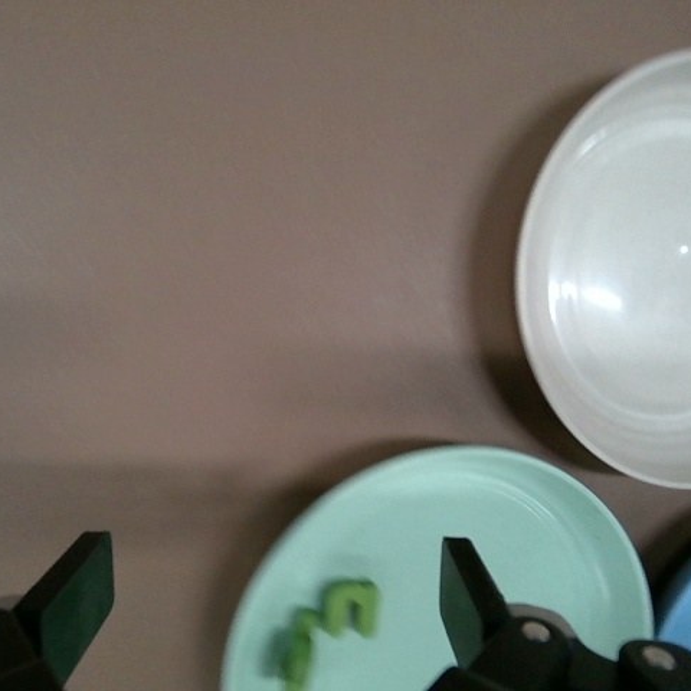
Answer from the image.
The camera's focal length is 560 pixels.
**Question:** lateral/vertical alignment correction for the white plate at (654, 275)
Use inches.
**Answer:** Right: 6.8 in / up: 3.5 in

**Question:** If the gripper moves 5.9 in in the direction it points, is it still short of the white plate at (654, 275), or not? (yes/no)
**Answer:** No

